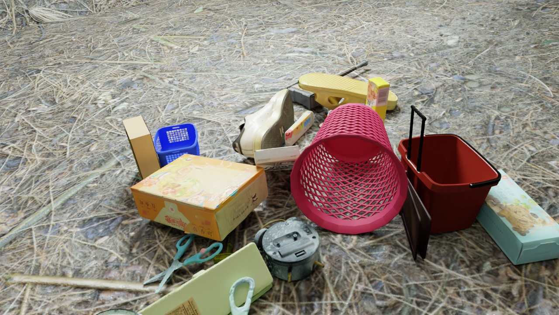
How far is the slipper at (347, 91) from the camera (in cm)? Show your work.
Edge pixels: (298, 85), (397, 98)
Physical span across the view ~ 25.5 cm
Span in the image = sqrt((397 - 298)**2 + (98 - 85)**2) = 100 px
Focal length ~ 400 px
Depth = focal length * physical span / span in the image = 400 * 25.5 / 100 = 102.0 cm
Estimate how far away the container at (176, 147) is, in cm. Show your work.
Edge pixels: (154, 149), (198, 136)
Physical span across the view ~ 10.0 cm
Span in the image = sqrt((198 - 154)**2 + (149 - 136)**2) = 46 px
Depth = focal length * physical span / span in the image = 400 * 10.0 / 46 = 87.0 cm
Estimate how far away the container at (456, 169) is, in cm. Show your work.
Edge pixels: (398, 147), (483, 202)
Physical span across the view ~ 16.6 cm
Span in the image = sqrt((483 - 398)**2 + (202 - 147)**2) = 101 px
Depth = focal length * physical span / span in the image = 400 * 16.6 / 101 = 65.7 cm
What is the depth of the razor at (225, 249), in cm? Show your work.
Edge pixels: (236, 229), (216, 263)
Physical span across the view ~ 6.7 cm
Span in the image = sqrt((236 - 216)**2 + (263 - 229)**2) = 39 px
Depth = focal length * physical span / span in the image = 400 * 6.7 / 39 = 68.7 cm
